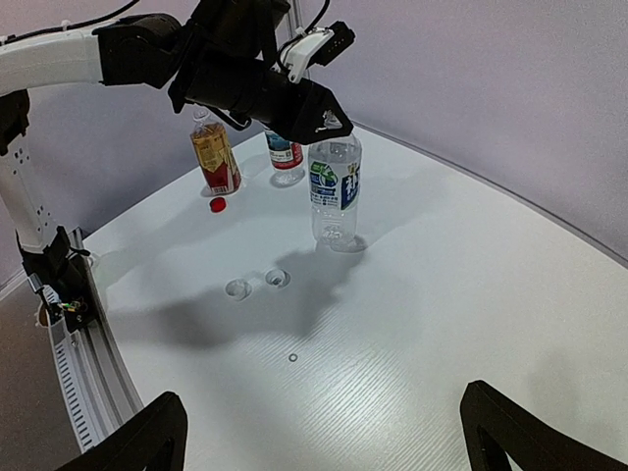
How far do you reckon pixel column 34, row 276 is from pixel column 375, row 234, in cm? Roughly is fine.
61 cm
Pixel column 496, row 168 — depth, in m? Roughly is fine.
0.61 m
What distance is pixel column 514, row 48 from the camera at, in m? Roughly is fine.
0.43 m
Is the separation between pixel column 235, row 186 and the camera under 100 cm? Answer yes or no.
Yes
